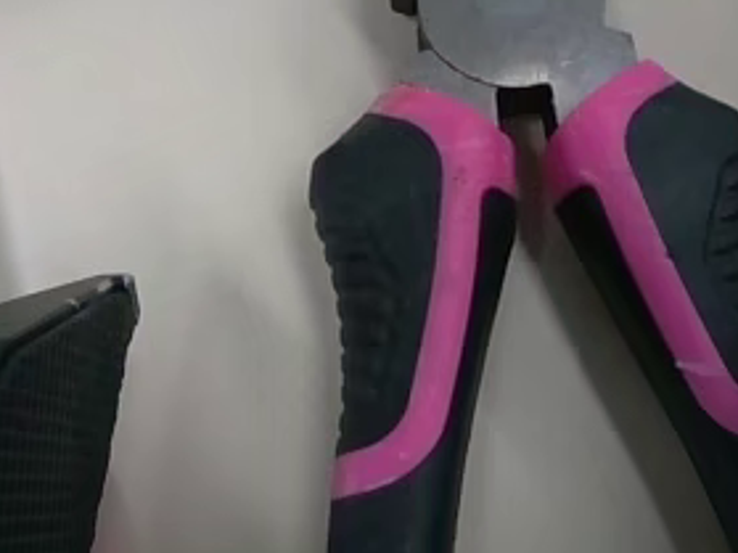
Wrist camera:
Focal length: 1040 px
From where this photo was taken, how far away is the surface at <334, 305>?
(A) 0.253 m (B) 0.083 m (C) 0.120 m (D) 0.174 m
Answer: C
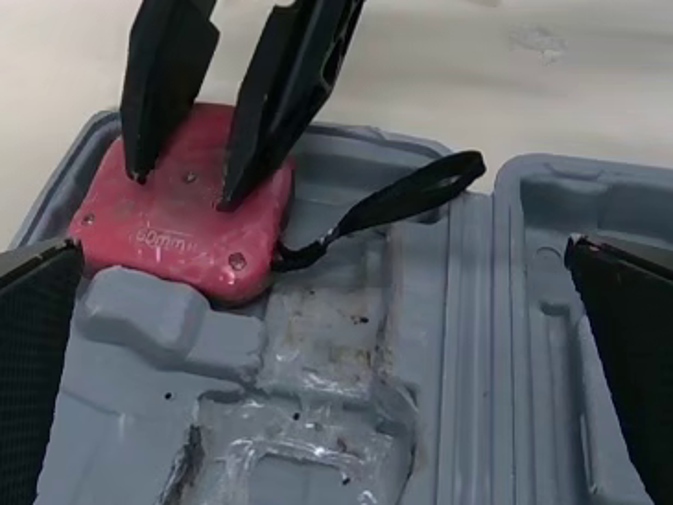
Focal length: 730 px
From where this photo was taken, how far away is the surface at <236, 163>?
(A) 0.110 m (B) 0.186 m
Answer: B
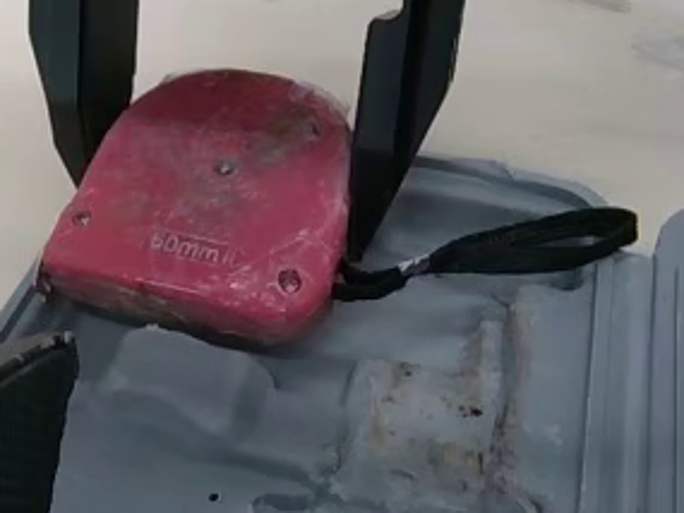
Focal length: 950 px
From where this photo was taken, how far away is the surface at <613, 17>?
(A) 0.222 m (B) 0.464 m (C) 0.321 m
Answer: C
